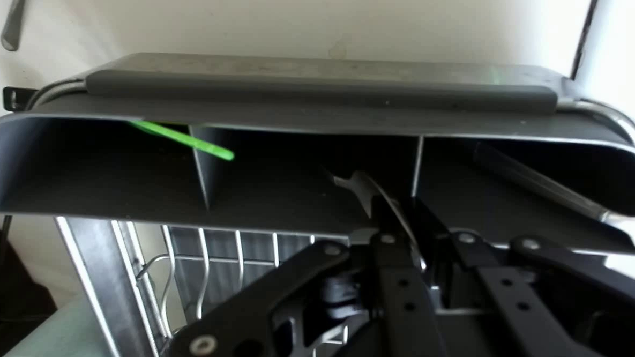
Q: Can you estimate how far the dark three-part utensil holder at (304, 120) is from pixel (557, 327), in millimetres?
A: 100 millimetres.
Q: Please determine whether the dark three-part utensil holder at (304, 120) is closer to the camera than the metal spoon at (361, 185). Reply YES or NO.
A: YES.
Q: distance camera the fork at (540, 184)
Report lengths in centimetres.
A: 17.7 centimetres.
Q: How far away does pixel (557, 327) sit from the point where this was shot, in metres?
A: 0.078 metres.
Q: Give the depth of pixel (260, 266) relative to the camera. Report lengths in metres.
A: 0.334 metres.
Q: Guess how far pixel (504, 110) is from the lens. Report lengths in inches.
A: 6.3 inches.
